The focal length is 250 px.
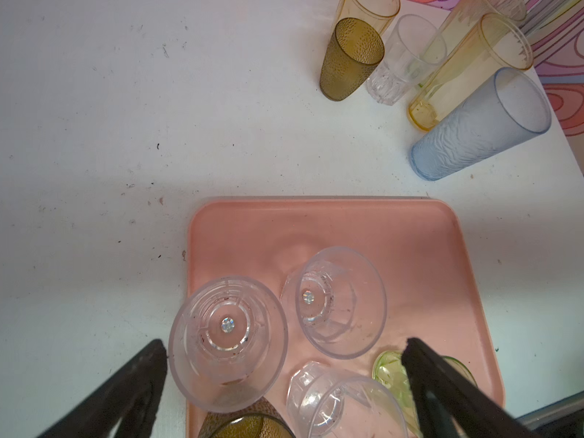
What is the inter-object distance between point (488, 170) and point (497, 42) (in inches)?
7.73

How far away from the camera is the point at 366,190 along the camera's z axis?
1.176 feet

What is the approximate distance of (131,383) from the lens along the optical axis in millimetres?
79

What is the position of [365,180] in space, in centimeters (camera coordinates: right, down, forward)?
(10.8, -5.3, 36.3)

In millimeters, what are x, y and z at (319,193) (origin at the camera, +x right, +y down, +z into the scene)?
(37, -32, 335)

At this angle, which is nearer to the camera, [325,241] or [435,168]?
[325,241]

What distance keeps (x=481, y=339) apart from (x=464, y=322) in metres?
0.031

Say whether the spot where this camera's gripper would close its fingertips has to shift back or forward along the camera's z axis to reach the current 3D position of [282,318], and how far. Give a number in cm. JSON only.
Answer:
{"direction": "forward", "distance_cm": 9.8}

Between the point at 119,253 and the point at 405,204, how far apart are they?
0.367 m

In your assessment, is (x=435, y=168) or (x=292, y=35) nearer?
(x=435, y=168)

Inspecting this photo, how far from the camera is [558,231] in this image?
45.6 cm

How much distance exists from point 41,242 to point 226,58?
0.304 metres

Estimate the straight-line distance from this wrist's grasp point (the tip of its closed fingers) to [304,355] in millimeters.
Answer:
203

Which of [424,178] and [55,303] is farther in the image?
[424,178]

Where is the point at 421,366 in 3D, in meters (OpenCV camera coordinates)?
(0.043, 0.046, 0.084)

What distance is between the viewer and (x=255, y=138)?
328 mm

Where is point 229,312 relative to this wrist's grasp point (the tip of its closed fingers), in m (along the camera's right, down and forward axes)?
(-0.063, 0.043, 0.164)

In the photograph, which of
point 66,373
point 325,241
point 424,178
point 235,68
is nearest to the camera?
point 66,373

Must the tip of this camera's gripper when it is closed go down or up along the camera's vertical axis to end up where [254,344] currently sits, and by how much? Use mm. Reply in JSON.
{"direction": "down", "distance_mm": 67}

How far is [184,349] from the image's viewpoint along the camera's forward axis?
0.174 meters

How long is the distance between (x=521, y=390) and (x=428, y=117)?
0.386 metres

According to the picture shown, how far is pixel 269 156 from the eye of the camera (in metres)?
0.327

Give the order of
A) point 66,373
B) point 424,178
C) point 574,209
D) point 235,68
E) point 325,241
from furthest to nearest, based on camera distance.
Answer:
point 574,209 → point 424,178 → point 235,68 → point 325,241 → point 66,373

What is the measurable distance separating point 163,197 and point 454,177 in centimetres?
44.3

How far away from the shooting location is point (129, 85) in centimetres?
29.6

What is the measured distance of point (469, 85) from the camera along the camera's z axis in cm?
33.0

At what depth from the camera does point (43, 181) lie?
24.5cm
